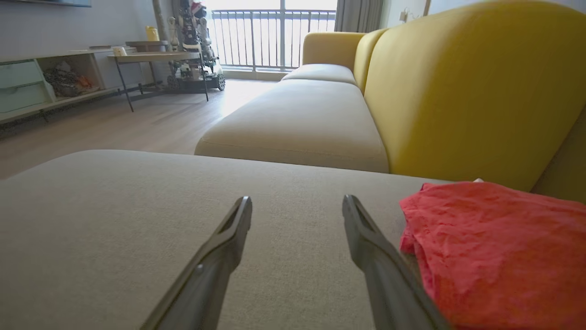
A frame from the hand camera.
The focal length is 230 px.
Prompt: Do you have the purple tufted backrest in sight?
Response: No

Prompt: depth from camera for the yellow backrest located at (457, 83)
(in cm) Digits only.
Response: 45

